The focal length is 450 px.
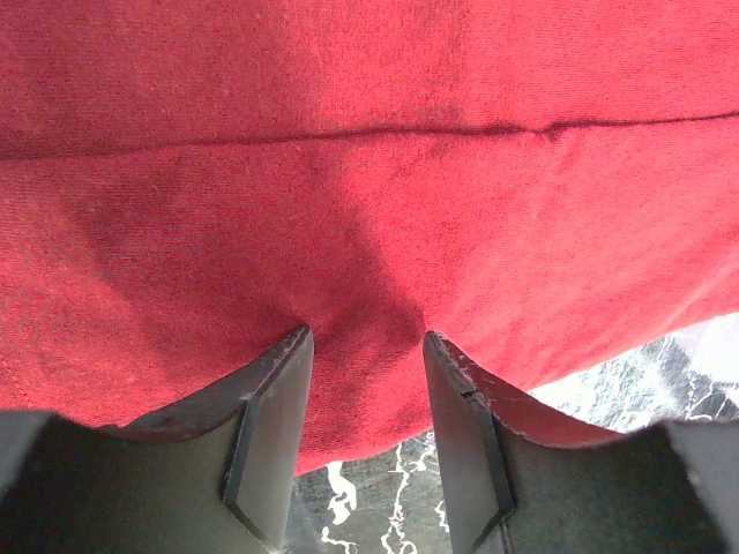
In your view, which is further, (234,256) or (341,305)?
(341,305)

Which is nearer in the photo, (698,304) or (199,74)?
(199,74)

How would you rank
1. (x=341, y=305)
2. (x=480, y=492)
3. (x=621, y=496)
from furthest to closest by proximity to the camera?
1. (x=341, y=305)
2. (x=480, y=492)
3. (x=621, y=496)

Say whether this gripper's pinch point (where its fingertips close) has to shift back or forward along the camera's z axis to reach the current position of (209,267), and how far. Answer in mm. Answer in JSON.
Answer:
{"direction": "back", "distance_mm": 21}

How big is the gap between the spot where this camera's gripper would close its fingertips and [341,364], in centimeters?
1.6

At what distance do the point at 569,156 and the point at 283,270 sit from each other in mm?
103

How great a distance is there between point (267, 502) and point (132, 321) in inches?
2.64

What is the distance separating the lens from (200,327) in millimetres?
136

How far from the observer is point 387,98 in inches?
4.92

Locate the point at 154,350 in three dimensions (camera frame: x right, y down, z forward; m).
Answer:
(-0.065, 0.021, 0.135)

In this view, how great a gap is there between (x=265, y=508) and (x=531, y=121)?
134 mm

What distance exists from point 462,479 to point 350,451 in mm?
92

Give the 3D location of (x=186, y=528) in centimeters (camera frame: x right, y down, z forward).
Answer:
(-2.6, 3.4, 6.1)

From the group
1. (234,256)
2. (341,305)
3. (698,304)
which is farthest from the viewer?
(698,304)

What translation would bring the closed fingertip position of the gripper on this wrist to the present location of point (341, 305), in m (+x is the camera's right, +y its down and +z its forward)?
(-0.008, -0.011, 0.001)

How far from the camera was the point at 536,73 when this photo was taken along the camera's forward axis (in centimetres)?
13.7

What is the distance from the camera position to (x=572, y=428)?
0.071 meters

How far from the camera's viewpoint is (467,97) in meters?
0.133

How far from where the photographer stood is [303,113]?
0.120m

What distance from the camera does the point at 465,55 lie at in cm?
12.6

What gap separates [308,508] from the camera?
8.08 inches

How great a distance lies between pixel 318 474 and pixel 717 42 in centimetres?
22.1

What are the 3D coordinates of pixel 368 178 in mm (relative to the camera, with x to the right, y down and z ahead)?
(-1, -30, 131)

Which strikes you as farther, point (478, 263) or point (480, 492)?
point (478, 263)

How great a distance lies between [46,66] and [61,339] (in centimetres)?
7.1

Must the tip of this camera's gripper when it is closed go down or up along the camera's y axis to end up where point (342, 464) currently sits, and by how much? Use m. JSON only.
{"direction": "down", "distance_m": 0.062}

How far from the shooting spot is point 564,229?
0.167m
